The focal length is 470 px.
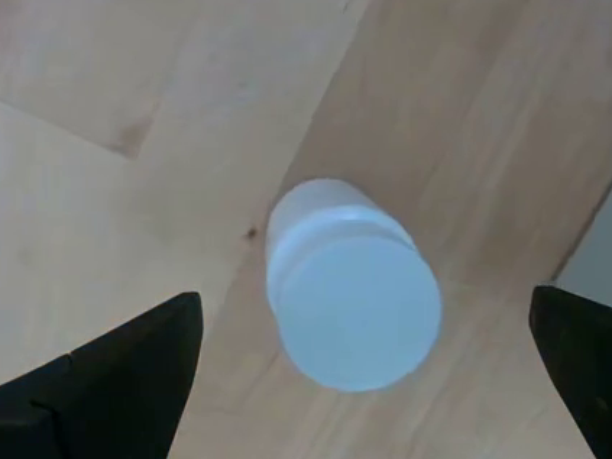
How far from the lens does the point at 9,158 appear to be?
0.153m

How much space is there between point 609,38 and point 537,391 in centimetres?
13.7

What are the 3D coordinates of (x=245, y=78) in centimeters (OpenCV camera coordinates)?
(-2.0, -4.9, 15.3)

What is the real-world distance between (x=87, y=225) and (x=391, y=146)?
0.107 m

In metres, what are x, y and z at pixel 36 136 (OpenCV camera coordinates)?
(-0.087, -0.030, 0.153)

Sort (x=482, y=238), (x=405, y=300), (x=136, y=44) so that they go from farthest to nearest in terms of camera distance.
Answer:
1. (x=482, y=238)
2. (x=136, y=44)
3. (x=405, y=300)

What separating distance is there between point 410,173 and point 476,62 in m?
0.043

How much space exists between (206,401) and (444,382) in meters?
0.093

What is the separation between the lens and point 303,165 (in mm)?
159

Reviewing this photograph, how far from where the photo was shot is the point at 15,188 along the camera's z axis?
0.156 meters

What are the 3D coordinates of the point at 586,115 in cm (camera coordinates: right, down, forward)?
(10.1, -4.1, 16.4)

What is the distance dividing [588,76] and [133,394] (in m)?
0.173

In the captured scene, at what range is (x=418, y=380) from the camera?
0.182m

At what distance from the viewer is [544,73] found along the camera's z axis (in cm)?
15.9

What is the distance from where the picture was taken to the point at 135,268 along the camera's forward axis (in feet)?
0.541

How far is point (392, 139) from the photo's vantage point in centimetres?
16.0

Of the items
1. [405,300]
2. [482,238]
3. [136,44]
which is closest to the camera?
[405,300]

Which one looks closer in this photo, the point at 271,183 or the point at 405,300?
the point at 405,300

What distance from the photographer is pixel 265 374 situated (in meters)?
0.177

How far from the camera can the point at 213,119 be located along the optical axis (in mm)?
155

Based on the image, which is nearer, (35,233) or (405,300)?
(405,300)

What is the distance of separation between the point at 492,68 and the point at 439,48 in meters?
0.020

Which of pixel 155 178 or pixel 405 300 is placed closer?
pixel 405 300
